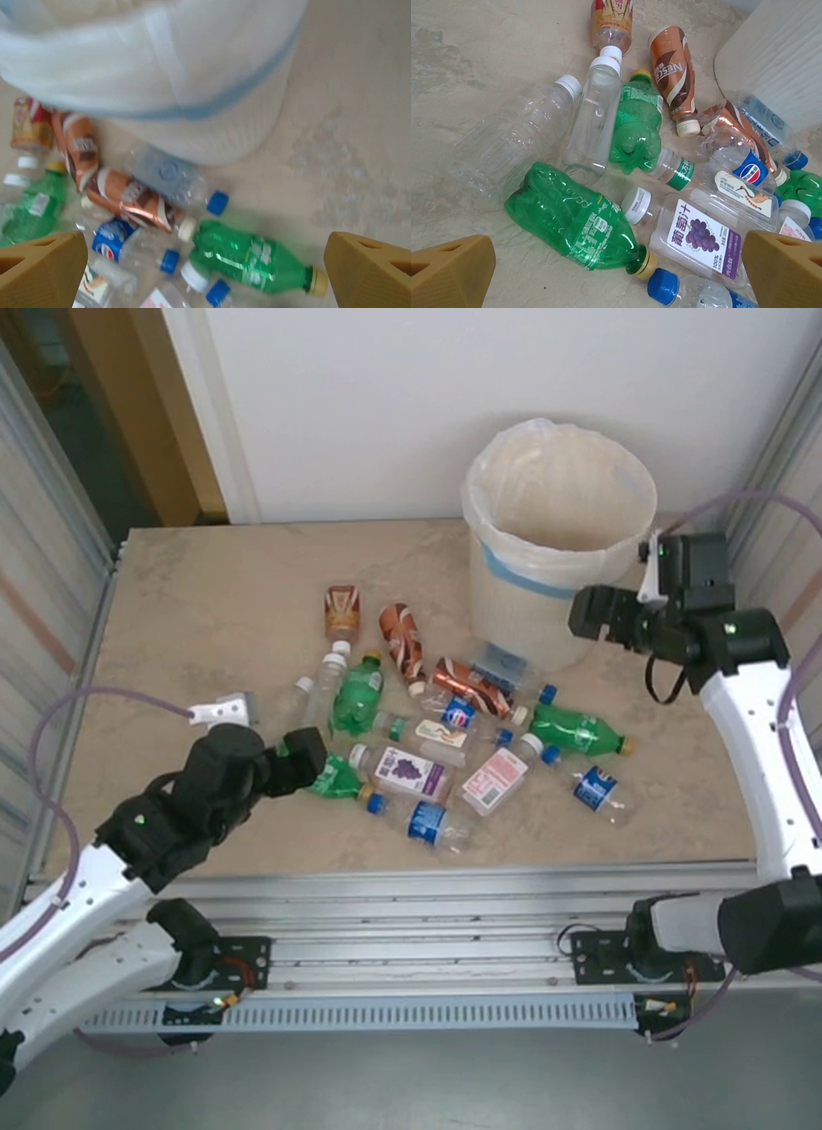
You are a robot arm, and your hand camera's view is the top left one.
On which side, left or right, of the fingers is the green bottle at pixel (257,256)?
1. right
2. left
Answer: 1
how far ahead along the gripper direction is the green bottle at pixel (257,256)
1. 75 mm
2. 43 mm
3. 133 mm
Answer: 3
